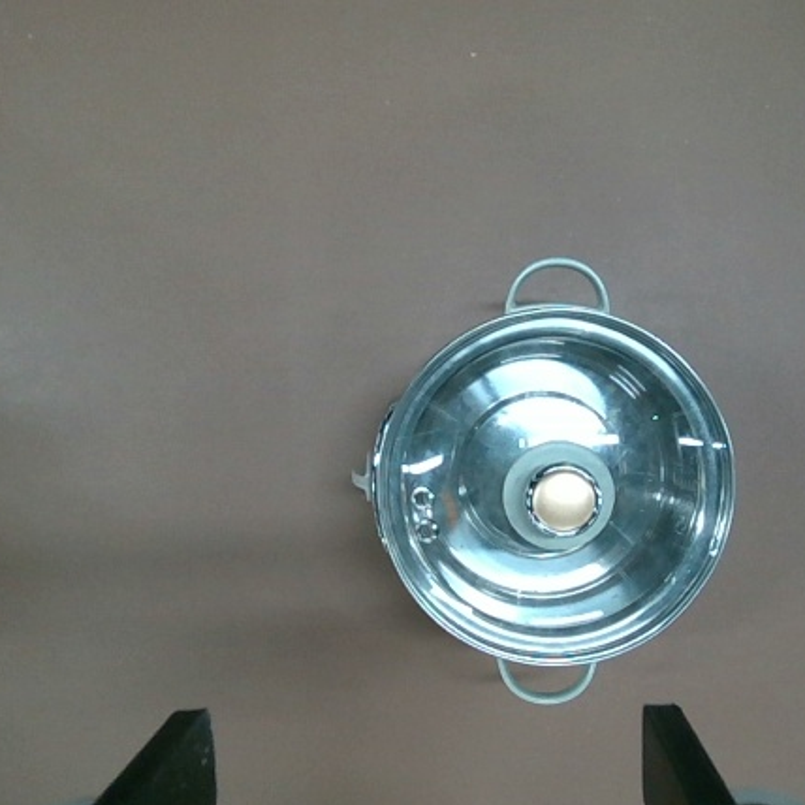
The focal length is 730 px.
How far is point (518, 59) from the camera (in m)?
0.598
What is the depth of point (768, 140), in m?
0.602
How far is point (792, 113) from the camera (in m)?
0.601
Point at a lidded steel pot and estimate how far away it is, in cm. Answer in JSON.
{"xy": [557, 505], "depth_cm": 43.6}
